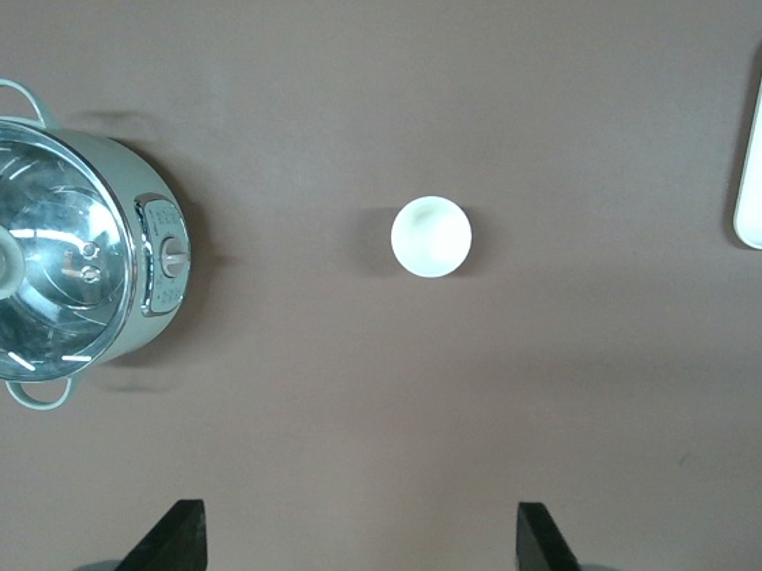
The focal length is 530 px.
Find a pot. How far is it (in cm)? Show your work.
Pixel: (72, 243)
Edges: (72, 130), (72, 393)
Span in the image = 393 − 130 = 263 px
Actual span ≈ 25.3 cm
Depth = focal length × actual span ÷ span in the image = 530 × 25.3 ÷ 263 = 51.0 cm
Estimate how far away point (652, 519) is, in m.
0.650
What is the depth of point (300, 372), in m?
0.634
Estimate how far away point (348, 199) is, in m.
0.588
